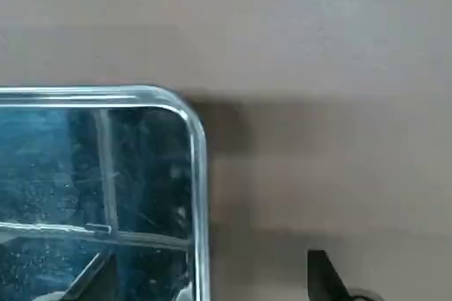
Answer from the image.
<question>Q: lateral offset of the metal tray at (69, 174) from the end effector's fingertips. Report lengths in millimeters.</question>
<answer>83 mm to the left.</answer>
<question>How much approach distance remains between the fingertips and the metal tray at (69, 174), in millimeters?</question>
<answer>36 mm.</answer>
